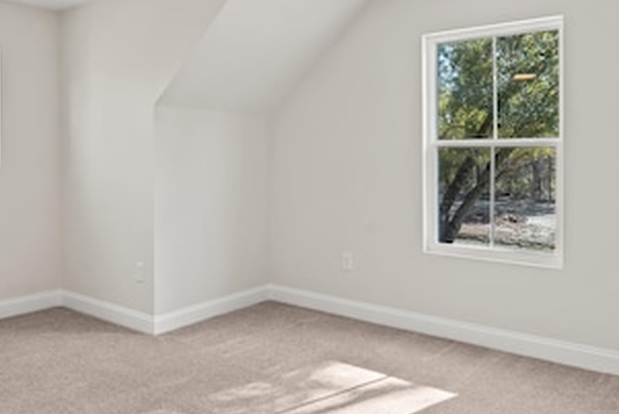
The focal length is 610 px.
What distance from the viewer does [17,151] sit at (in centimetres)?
471

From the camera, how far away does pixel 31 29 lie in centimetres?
472

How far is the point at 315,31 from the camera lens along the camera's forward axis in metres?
4.48

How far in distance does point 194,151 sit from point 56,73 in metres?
1.47

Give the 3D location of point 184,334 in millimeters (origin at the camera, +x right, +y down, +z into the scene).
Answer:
(-905, 891, 4366)

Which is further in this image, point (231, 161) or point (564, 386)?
point (231, 161)

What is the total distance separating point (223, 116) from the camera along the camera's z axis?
4.80m

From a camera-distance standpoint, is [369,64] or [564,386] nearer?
[564,386]

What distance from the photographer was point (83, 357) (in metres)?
3.85

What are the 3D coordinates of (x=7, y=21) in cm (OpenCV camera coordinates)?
(-239, -146, 455)

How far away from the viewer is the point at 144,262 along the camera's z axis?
14.5ft

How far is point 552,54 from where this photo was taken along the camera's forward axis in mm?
3891

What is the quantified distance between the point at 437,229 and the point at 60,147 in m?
3.12

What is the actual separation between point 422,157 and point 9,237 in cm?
325

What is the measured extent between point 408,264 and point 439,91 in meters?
1.26

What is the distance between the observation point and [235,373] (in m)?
3.63

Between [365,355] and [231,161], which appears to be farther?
[231,161]

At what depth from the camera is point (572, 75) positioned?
3759 millimetres

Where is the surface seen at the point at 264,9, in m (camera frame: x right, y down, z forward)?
(-0.31, -1.32, 3.95)

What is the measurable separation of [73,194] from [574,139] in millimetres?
3757

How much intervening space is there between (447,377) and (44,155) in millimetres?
3533
